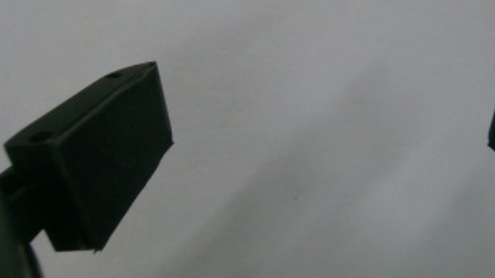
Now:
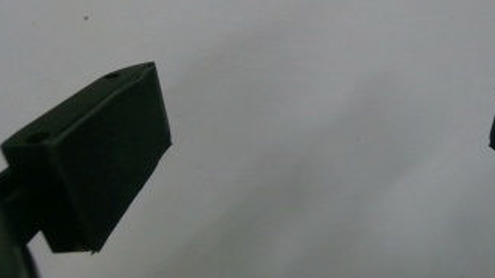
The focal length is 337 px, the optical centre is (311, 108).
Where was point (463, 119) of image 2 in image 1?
[409, 161]
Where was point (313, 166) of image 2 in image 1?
[248, 236]
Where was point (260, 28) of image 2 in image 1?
[182, 79]
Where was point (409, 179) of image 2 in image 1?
[354, 239]
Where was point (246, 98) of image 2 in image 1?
[170, 164]
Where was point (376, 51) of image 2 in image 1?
[312, 92]
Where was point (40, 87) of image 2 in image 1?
out of view
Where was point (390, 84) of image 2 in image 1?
[329, 129]
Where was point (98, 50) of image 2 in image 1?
out of view
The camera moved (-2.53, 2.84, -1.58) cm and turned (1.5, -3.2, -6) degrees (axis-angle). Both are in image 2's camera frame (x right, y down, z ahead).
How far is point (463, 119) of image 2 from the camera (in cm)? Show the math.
Match in image 1: (409, 161)
Lens distortion: small
Without the rotation = (409, 161) rotated by (-1.5, 3.2, 6) degrees = (424, 182)
Parallax in y = 182 − 119 = 63 px
Pixels from centre = 182 − 108 = 74 px
Depth = (focal length × move down − pixels from centre × move ahead) ÷ parallax = (337 × 2.84 − 74 × (-1.58)) ÷ 63 = (957.08 − (-116.92)) ÷ 63 = 1074 ÷ 63 = 17.0 cm
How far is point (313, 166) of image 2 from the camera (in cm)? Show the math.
Match in image 1: (248, 236)
Lens distortion: small
Without the rotation = (248, 236) rotated by (-1.5, 3.2, 6) degrees = (253, 239)
Parallax in y = 239 − 166 = 73 px
Pixels from centre = 239 − 108 = 131 px
Depth = (focal length × move down − pixels from centre × move ahead) ÷ parallax = (337 × 2.84 − 131 × (-1.58)) ÷ 73 = (957.08 − (-206.98)) ÷ 73 = 1164.06 ÷ 73 = 15.9 cm
